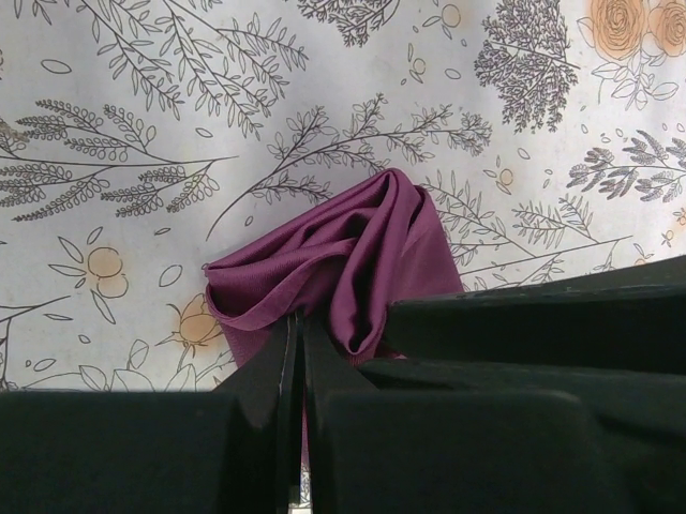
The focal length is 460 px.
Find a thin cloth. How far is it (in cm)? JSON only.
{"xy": [357, 256], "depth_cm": 14.7}
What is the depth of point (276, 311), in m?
0.143
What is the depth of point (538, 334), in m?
0.104
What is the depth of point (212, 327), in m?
0.166
